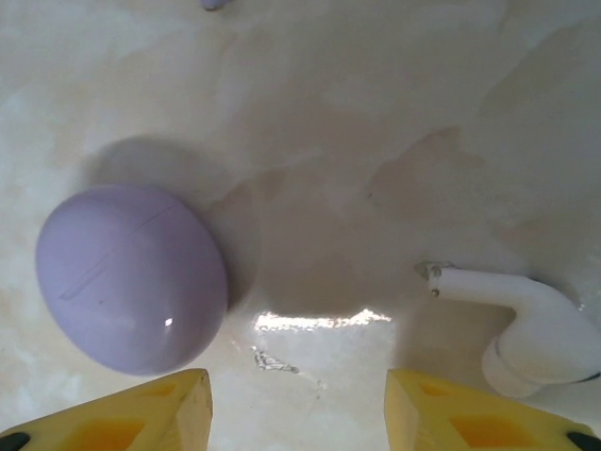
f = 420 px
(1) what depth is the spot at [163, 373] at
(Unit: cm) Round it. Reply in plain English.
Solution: In this image, the depth of the spot at [163, 373] is roughly 10 cm.
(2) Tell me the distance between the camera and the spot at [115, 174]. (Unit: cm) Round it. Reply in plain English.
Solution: Seen from the camera, the spot at [115, 174] lies at a depth of 11 cm.
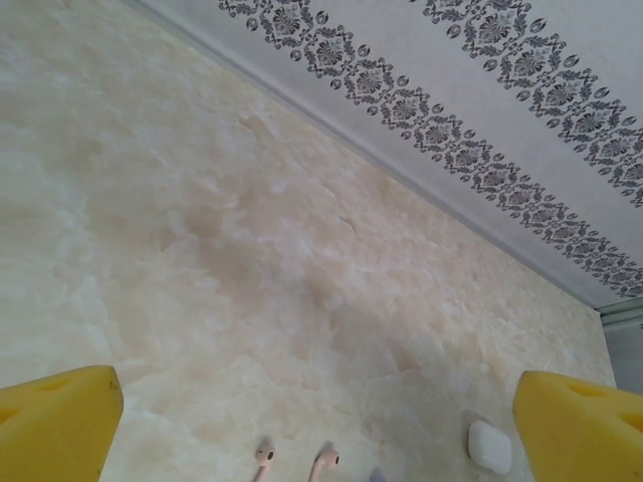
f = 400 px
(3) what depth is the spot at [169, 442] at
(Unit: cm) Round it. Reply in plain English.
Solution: In this image, the depth of the spot at [169, 442] is roughly 28 cm.
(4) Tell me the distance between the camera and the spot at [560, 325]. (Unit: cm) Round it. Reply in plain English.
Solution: Seen from the camera, the spot at [560, 325] lies at a depth of 66 cm.
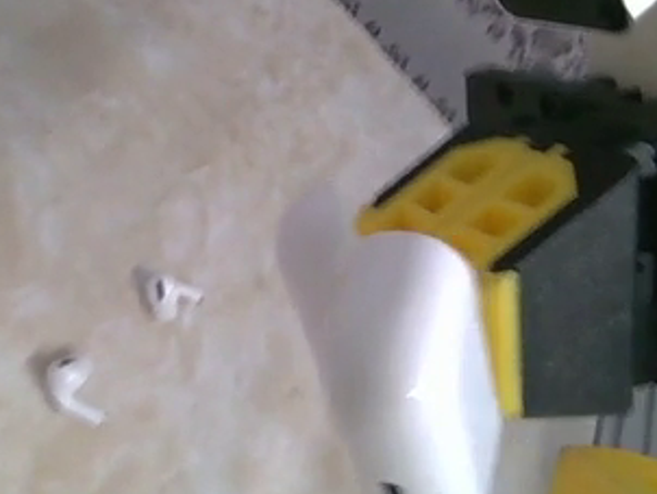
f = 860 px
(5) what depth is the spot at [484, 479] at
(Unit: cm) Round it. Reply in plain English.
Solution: In this image, the depth of the spot at [484, 479] is roughly 16 cm.
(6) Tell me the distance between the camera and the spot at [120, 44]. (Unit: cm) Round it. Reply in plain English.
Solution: Seen from the camera, the spot at [120, 44] lies at a depth of 45 cm.
